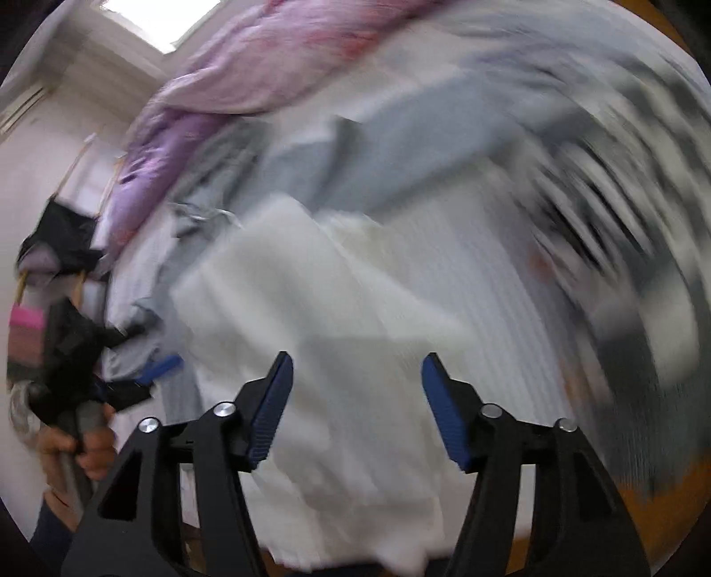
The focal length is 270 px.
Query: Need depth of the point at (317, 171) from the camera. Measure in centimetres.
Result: 36.5 centimetres
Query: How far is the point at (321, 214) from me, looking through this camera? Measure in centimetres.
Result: 33.4 centimetres
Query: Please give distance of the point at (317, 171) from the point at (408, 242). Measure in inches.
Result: 7.3 inches
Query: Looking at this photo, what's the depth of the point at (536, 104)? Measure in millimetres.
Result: 227 millimetres
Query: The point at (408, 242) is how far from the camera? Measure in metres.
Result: 0.277 metres
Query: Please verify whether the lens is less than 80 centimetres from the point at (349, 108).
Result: yes
